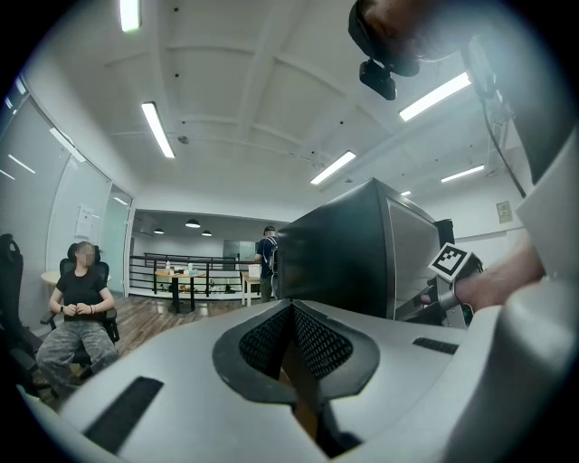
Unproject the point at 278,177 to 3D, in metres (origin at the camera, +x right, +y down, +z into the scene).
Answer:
(-0.321, -1.630, 3.828)

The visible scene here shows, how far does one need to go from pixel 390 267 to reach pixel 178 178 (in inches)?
163.50

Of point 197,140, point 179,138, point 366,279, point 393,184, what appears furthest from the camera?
point 393,184

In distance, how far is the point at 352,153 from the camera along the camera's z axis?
2.01 meters

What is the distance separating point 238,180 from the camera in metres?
3.38

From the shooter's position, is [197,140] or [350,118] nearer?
[350,118]

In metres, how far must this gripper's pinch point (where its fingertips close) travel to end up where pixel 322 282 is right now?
0.13

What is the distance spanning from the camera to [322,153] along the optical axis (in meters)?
3.08

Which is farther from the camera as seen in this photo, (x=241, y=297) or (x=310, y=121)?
(x=241, y=297)

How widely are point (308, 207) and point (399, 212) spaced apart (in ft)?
13.53

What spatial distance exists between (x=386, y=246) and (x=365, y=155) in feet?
12.58

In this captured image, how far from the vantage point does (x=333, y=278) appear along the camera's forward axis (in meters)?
0.20

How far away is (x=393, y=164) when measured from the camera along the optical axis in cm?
292.0

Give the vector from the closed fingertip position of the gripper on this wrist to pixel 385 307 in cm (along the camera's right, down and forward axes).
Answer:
(9.8, 2.8, 1.1)

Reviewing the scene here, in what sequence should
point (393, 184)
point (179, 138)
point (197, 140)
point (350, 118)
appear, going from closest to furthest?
point (179, 138) < point (350, 118) < point (197, 140) < point (393, 184)

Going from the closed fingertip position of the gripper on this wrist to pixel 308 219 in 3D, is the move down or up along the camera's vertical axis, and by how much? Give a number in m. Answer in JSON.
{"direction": "up", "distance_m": 0.082}

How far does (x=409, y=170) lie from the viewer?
2.95m

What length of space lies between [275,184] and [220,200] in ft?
5.17

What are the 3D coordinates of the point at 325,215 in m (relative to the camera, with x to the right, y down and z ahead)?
(0.062, -0.030, 0.229)

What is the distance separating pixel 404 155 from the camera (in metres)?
2.50

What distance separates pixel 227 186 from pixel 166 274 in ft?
8.04

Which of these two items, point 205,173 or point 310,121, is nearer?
point 310,121

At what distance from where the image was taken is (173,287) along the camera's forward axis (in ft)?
6.47

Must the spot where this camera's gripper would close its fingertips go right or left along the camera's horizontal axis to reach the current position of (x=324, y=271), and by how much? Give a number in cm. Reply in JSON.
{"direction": "right", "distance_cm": 5.1}

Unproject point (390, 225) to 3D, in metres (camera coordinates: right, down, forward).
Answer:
(0.121, -0.009, 0.141)

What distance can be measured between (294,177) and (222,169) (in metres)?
2.11

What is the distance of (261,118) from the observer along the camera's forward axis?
2.27m
